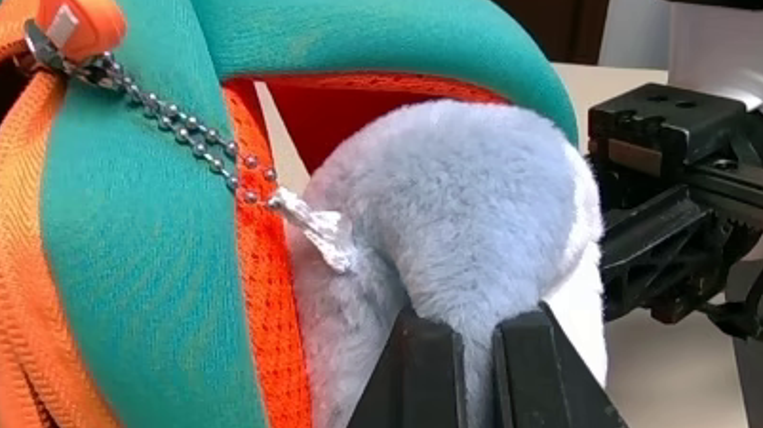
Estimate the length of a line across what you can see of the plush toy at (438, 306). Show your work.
Actual span ≈ 5.4 cm
Edge pixels: (301, 326), (600, 284)
Span in the image = sqrt((600 - 301)^2 + (326 - 284)^2) = 302 px
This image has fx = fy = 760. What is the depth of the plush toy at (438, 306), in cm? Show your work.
Depth = focal length * actual span / span in the image = 760 * 5.4 / 302 = 13.6 cm
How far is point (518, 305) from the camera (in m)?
0.117
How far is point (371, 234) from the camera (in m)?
0.130
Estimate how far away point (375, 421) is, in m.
0.100
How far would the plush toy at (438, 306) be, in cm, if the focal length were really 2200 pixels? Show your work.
Depth = focal length * actual span / span in the image = 2200 * 5.4 / 302 = 39.3 cm
